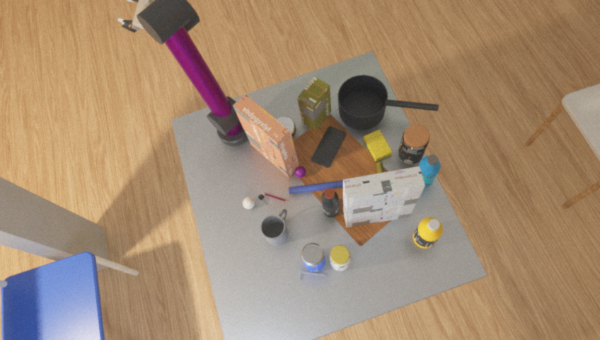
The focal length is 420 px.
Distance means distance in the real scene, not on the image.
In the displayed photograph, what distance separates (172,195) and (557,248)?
2.059 m

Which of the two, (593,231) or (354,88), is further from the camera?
(593,231)

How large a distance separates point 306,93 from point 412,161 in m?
0.417

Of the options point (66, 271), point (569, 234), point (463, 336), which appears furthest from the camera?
point (569, 234)

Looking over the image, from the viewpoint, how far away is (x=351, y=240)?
1.348 metres

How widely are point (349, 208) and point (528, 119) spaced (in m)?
1.719

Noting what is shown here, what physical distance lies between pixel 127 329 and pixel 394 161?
1644 mm

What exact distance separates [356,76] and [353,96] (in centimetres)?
9.2

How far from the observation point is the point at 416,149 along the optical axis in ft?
4.322

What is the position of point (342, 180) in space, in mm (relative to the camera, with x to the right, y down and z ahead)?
(140, 37, 1403)

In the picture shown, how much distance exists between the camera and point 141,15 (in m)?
1.031

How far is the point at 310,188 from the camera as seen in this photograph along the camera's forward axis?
4.605 ft

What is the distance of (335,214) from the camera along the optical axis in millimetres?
1372

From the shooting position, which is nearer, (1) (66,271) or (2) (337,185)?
(2) (337,185)

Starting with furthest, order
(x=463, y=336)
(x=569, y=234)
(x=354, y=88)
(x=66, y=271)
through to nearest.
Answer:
(x=569, y=234), (x=463, y=336), (x=66, y=271), (x=354, y=88)

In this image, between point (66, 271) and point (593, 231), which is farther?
point (593, 231)

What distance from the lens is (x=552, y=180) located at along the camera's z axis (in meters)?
2.240

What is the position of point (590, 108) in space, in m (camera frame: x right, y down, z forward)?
(1.298, -0.277, 1.882)

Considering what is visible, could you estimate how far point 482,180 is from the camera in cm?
227.6

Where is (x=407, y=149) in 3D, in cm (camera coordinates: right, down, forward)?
(34.2, -6.6, 133.3)

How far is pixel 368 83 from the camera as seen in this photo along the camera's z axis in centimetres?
150.5

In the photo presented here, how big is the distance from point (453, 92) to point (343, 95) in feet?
4.092

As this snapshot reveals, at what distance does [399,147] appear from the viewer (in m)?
1.414
